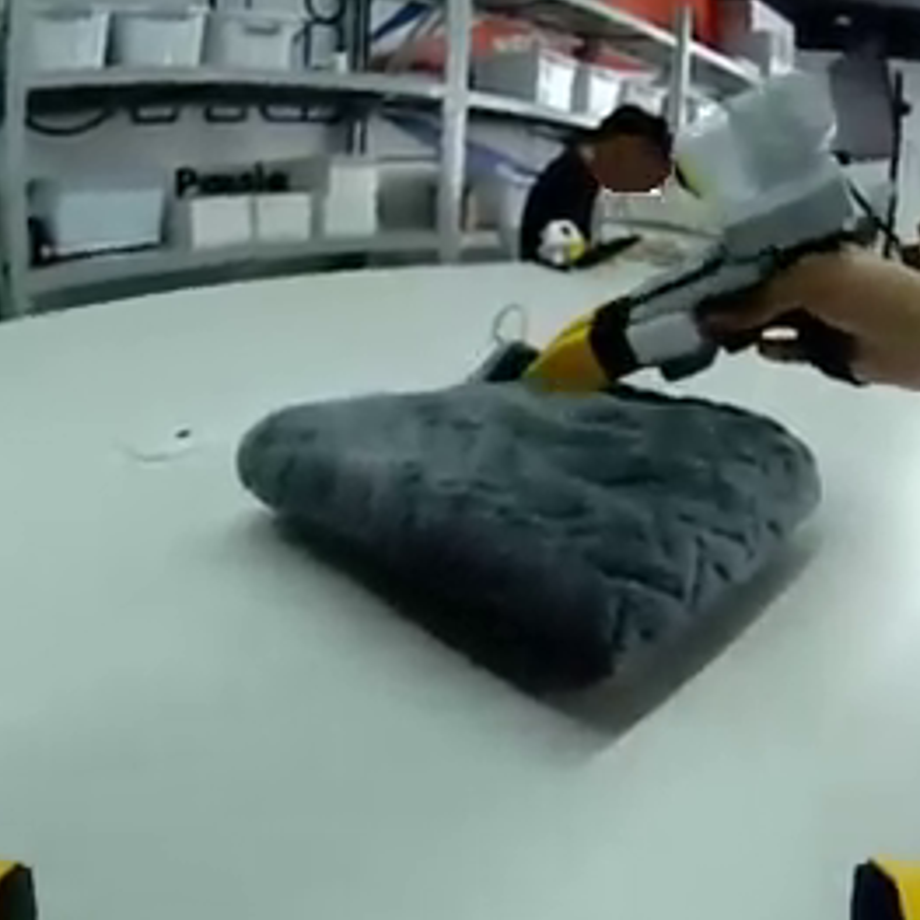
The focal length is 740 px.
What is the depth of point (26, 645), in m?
0.225
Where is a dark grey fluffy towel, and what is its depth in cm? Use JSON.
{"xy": [550, 533], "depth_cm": 21.4}
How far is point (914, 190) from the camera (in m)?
4.237
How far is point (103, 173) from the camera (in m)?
2.113
